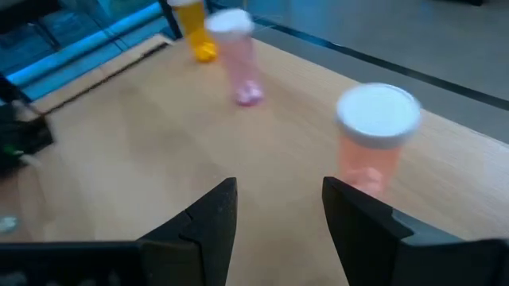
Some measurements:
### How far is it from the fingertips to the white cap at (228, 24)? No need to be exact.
10 cm

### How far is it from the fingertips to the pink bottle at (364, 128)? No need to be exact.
4 cm

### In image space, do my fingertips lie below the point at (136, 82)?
yes

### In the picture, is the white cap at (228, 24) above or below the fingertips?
above

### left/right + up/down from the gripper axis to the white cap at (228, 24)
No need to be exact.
left 3 cm and up 7 cm

